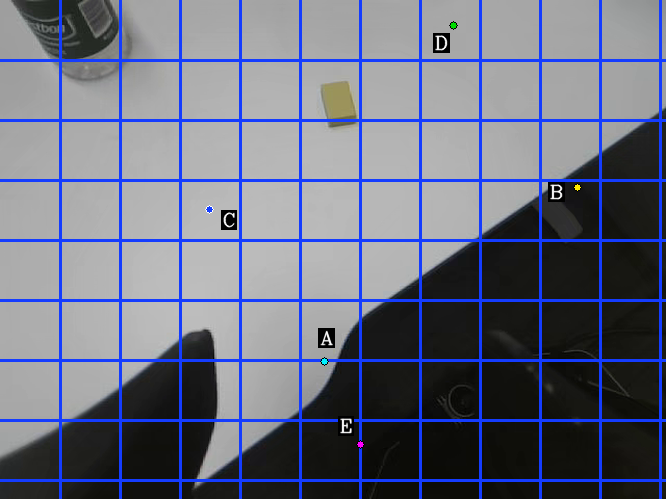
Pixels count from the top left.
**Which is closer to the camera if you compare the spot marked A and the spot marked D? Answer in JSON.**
{"answer": "spot marked A"}

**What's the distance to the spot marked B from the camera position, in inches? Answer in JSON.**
{"answer_in": 44.4}

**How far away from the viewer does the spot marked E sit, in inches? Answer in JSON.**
{"answer_in": 35.9}

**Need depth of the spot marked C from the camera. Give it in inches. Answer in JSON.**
{"answer_in": 13.9}

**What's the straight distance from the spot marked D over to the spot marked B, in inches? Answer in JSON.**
{"answer_in": 32.6}

